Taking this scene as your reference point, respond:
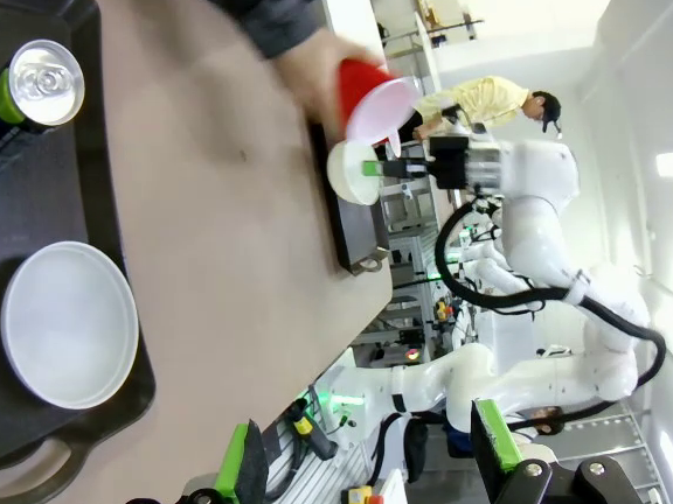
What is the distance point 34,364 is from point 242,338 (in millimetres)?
328

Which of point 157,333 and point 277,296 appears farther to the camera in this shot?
point 277,296

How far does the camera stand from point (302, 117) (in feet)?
2.662

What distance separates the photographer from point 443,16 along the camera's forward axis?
3.911m

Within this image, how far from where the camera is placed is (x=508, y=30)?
3793 mm

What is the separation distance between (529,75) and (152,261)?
466.4 cm

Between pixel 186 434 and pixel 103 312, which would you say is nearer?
pixel 103 312

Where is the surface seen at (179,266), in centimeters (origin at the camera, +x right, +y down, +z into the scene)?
(-18.1, 1.6, 46.6)

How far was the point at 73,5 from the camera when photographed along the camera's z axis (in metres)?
0.291

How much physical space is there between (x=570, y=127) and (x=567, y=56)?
0.824 metres

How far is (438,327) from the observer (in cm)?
250.5

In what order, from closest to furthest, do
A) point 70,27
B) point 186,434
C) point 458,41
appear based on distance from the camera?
point 70,27, point 186,434, point 458,41

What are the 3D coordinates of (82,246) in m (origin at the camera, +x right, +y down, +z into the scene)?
(-0.192, -0.005, 0.281)

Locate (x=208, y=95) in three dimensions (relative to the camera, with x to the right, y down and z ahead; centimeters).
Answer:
(-17.8, -21.9, 54.5)

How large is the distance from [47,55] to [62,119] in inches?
1.62

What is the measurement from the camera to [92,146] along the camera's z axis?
322 millimetres

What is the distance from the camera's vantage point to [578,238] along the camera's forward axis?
4430mm

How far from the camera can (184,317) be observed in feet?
1.510

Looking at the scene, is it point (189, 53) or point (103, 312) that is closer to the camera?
point (103, 312)

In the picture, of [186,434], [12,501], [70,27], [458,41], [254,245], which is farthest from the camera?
[458,41]

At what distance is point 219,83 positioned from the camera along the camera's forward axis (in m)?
0.574

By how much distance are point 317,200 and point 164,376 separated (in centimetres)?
48.8

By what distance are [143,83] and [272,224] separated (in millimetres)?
298
